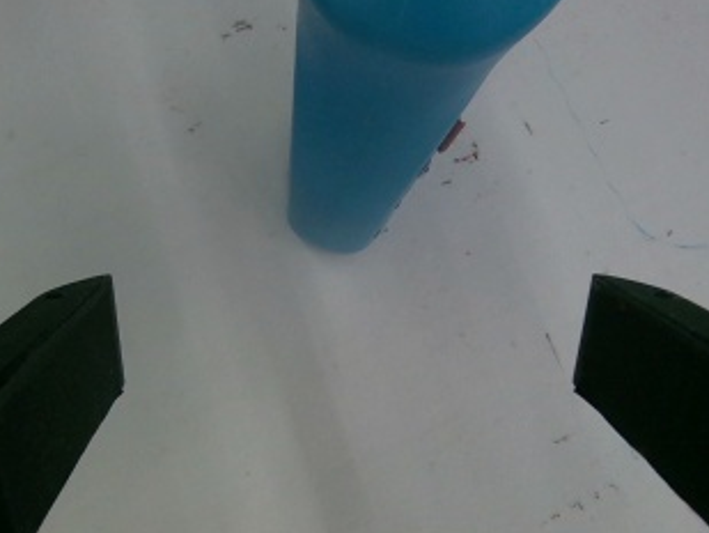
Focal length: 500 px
**Question:** How much distance separates the camera from the spot at pixel 127,205 (millimetres)? Use a full sentence.
**Answer:** Along the camera's viewing axis, the spot at pixel 127,205 is 221 mm out.

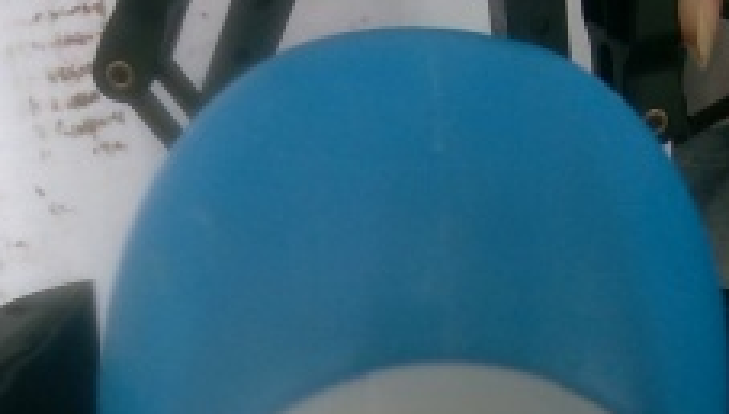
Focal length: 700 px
**Question:** How much distance separates the camera from the bottle located at 412,255 (millimetres)? Use a full sentence.
**Answer:** Along the camera's viewing axis, the bottle located at 412,255 is 70 mm out.

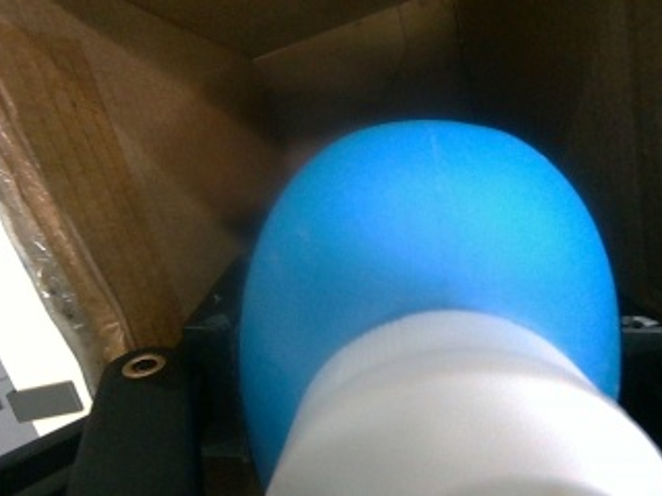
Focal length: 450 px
**Question:** How much distance separates the camera from the box located at 75,187 (millimetres)? Use a full sentence.
**Answer:** Along the camera's viewing axis, the box located at 75,187 is 70 mm out.

